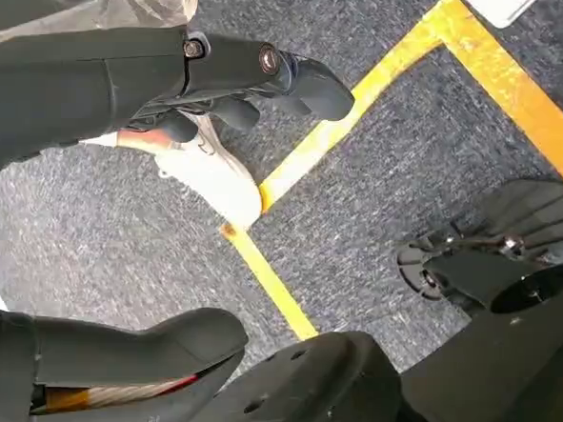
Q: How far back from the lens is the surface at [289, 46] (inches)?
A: 26.2 in
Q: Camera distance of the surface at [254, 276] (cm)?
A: 78.4 cm
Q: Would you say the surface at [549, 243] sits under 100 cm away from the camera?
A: yes
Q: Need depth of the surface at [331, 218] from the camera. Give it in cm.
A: 68.5 cm
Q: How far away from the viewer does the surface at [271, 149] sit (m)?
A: 0.721 m
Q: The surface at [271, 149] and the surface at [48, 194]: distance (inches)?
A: 32.3 in
